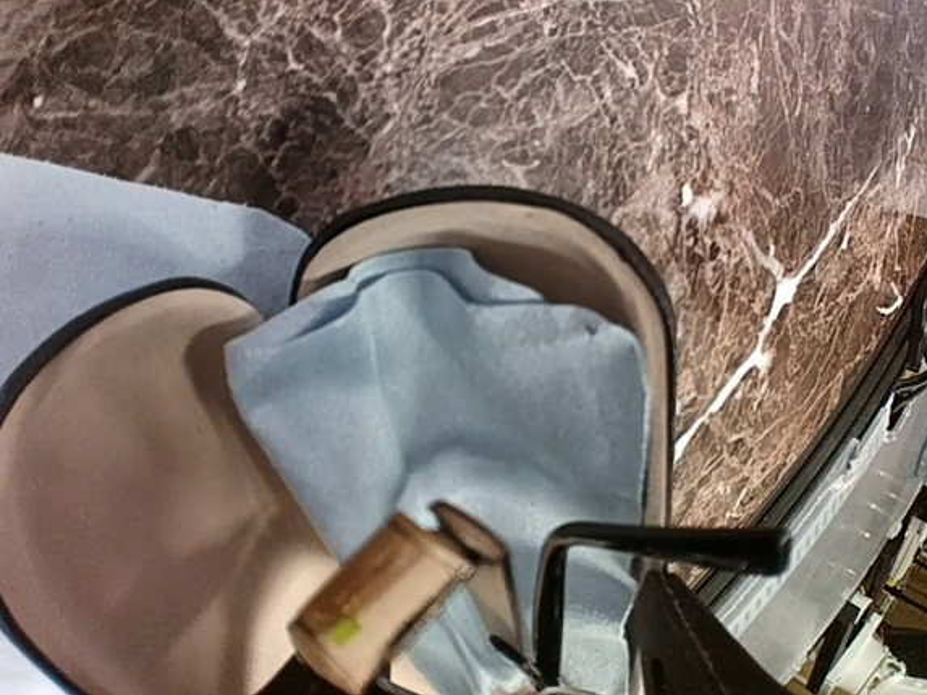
Operator: Is the tool tip left of the blue cloth at (423,382)? Answer yes or no.
Robot: no
Operator: Before grasping, in my camera's picture, do I need to go up or down to point straight at the blue cloth at (423,382)?
Robot: up
